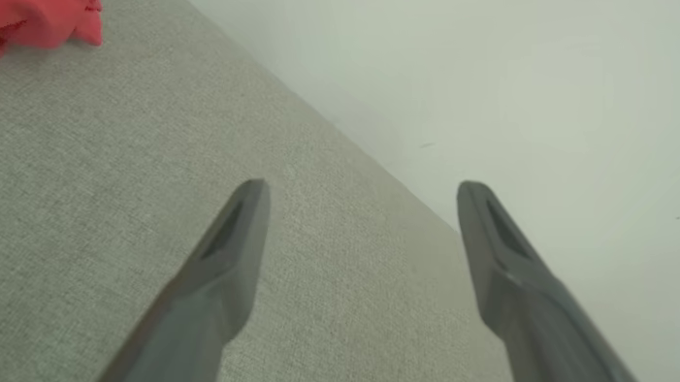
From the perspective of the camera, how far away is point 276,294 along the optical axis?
0.26 metres

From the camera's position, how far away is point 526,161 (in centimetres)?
69.0

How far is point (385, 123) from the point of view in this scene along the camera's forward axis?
2.178 ft

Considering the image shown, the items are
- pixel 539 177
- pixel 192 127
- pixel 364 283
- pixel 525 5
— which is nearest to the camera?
pixel 192 127

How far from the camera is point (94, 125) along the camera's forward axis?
242 millimetres

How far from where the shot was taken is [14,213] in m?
0.19

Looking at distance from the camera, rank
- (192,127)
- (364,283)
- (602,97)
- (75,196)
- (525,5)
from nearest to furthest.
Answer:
(75,196) < (192,127) < (364,283) < (525,5) < (602,97)

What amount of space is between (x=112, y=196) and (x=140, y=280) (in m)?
0.04

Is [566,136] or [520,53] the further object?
[566,136]

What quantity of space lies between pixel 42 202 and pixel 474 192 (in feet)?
0.60

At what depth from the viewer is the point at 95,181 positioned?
0.22 meters

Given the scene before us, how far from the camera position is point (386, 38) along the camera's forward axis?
1.967 feet

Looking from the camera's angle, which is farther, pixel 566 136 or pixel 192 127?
pixel 566 136

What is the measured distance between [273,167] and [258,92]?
9.5 centimetres

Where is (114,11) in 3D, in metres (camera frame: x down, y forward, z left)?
(-0.124, 0.316, 0.154)

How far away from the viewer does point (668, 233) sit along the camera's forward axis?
2.473 feet

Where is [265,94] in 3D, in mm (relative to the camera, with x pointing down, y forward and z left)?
(-84, 406, 65)

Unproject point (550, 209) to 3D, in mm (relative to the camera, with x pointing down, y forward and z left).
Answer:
(29, 736, -333)

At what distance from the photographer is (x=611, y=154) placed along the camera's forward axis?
68.2 centimetres

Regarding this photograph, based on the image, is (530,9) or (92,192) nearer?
(92,192)

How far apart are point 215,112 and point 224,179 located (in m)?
0.06

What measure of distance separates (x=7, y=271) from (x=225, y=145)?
0.506 ft

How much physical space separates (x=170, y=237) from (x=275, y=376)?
0.282 ft
